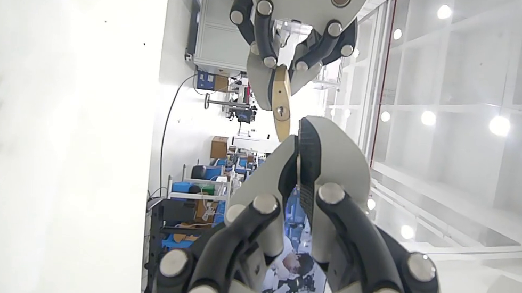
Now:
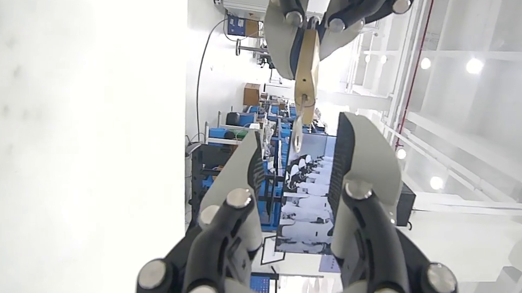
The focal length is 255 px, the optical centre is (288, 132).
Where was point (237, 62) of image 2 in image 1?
[206, 115]
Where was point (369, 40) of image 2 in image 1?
[333, 95]
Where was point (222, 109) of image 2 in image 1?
[188, 162]
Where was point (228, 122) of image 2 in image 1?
[193, 176]
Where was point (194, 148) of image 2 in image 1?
[154, 203]
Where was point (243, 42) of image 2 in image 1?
[212, 96]
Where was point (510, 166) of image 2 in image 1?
[472, 210]
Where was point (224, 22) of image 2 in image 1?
[194, 77]
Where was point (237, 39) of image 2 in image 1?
[207, 93]
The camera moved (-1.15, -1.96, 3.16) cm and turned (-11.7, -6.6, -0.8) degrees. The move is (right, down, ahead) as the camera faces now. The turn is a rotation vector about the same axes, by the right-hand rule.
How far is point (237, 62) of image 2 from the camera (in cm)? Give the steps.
Match in image 1: (206, 115)
Lens distortion: small
Corrected for the turn = (206, 115) rotated by (11.7, 6.6, 0.8) degrees = (236, 62)
Disparity in x = 236 − 237 = -1 px, too small to triangulate
Depth by eye ≈ 496.4 cm
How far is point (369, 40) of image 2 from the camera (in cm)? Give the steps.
Match in image 1: (333, 95)
Lens distortion: small
Corrected for the turn = (333, 95) rotated by (11.7, 6.6, 0.8) degrees = (368, 38)
Disparity in y = 38 − 40 = -2 px, too small to triangulate
Depth by eye ≈ 773.8 cm
